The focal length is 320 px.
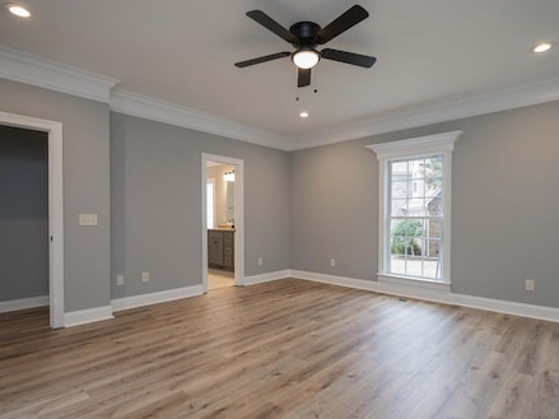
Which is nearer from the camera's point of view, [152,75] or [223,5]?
[223,5]

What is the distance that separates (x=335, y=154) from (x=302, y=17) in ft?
10.9

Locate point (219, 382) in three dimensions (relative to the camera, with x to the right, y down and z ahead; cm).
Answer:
(-42, 126, 233)

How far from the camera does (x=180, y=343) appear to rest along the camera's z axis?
10.2ft

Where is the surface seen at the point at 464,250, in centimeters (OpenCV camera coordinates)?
(251, 56, 420)

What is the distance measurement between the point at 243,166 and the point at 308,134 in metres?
1.38

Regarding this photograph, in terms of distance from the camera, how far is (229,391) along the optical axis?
2.20 m

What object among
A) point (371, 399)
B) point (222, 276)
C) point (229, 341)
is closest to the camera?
point (371, 399)

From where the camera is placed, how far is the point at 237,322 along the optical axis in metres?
3.65

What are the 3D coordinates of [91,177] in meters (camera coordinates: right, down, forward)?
(-2.12, -0.35, 3.86)

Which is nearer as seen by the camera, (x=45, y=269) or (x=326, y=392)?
(x=326, y=392)

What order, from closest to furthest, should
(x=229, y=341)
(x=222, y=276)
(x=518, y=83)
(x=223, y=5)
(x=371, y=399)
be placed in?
(x=371, y=399), (x=223, y=5), (x=229, y=341), (x=518, y=83), (x=222, y=276)

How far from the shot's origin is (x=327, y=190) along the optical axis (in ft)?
19.2

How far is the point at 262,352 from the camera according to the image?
9.30ft

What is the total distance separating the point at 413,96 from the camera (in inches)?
163

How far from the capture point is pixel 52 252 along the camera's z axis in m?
3.61

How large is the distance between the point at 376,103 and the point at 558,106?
2.07m

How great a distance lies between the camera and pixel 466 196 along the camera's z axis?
4.21 m

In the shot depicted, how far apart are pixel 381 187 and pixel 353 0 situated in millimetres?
3150

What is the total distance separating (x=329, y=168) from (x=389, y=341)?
11.5ft

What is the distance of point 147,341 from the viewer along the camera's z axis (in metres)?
3.14

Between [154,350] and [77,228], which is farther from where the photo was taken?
[77,228]

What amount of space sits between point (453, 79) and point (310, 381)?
3.52m
